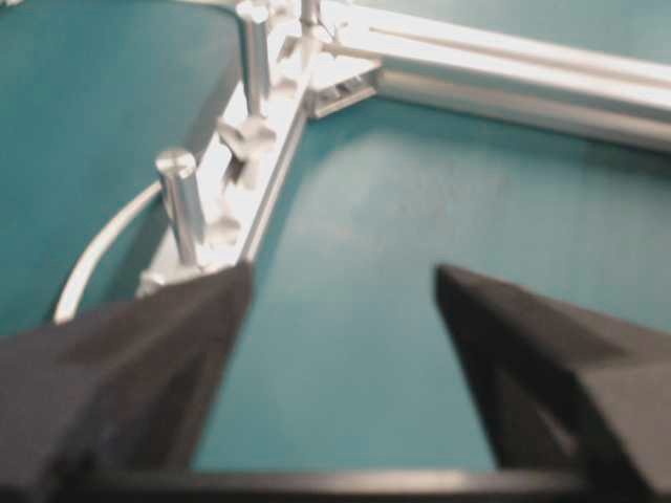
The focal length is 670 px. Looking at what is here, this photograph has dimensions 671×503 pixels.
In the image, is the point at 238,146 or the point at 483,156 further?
the point at 483,156

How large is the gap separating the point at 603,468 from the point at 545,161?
0.262m

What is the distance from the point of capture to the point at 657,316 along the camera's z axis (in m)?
0.276

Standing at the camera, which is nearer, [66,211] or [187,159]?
[187,159]

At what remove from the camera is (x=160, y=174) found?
0.213 metres

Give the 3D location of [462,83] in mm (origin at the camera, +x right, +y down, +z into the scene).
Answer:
(70, -82, 335)

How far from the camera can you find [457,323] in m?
0.149

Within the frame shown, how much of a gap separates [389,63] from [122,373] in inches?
10.17

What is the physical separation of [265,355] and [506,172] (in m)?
0.150

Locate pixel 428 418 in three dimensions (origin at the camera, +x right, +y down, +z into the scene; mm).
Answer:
(38, 63, 244)

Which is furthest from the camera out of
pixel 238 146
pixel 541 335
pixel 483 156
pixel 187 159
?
pixel 483 156

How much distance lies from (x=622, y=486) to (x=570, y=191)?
253mm

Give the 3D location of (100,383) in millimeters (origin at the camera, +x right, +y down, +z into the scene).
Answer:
(-35, 21, 104)

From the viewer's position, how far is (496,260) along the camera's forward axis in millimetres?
289

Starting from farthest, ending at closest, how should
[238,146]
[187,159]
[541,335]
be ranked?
[238,146] > [187,159] > [541,335]

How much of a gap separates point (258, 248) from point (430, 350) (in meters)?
0.083

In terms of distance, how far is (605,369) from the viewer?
3.54 inches

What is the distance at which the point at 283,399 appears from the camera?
0.807 ft

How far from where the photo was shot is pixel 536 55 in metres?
0.329

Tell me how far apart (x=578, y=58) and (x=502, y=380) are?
0.821 ft

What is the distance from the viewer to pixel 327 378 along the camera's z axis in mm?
252

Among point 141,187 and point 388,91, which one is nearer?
point 141,187

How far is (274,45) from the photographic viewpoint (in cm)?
32.2
